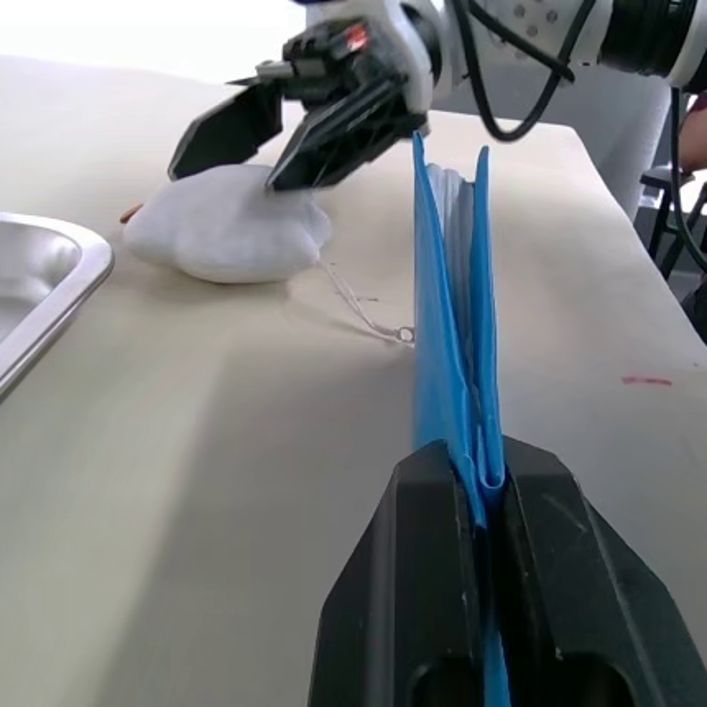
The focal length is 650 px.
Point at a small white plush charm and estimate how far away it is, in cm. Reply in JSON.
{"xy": [214, 226], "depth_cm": 27.1}
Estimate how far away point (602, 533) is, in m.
0.069
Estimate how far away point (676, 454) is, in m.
0.222
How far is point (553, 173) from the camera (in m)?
0.493
